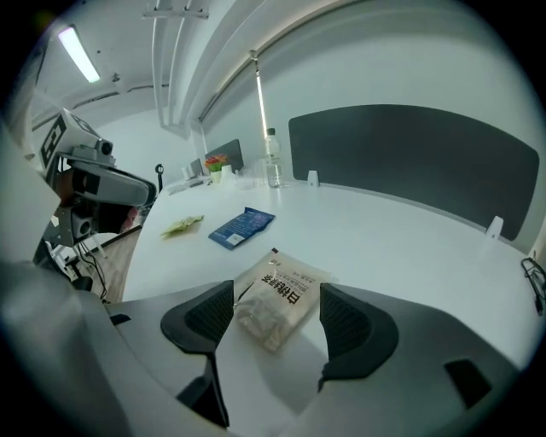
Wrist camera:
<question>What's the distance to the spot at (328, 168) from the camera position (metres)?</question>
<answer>0.39 m</answer>
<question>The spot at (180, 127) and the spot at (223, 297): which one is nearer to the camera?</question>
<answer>the spot at (223, 297)</answer>
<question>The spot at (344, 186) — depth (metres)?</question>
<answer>0.38 m</answer>
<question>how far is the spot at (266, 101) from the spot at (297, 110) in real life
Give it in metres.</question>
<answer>0.31 m</answer>
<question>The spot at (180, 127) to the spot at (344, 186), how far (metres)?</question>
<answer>3.57 m</answer>
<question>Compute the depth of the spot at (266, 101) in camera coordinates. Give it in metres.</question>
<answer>0.76 m</answer>
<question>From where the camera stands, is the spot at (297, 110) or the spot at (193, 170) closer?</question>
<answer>the spot at (297, 110)</answer>
